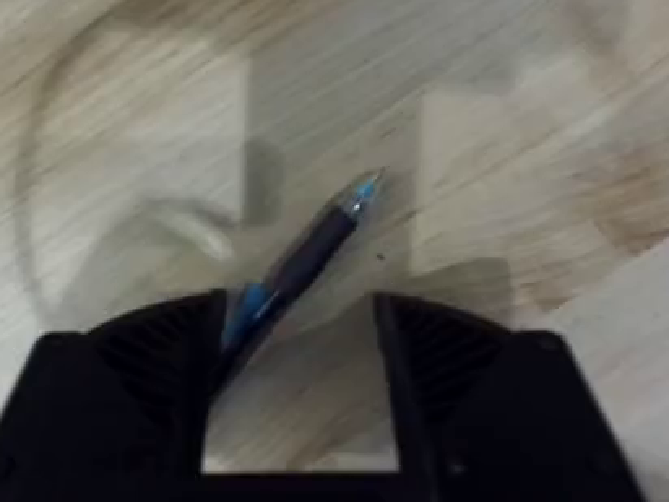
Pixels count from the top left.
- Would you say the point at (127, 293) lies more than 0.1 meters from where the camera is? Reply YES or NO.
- YES
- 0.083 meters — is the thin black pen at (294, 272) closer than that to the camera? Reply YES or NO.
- NO
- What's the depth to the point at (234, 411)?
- 0.215 meters
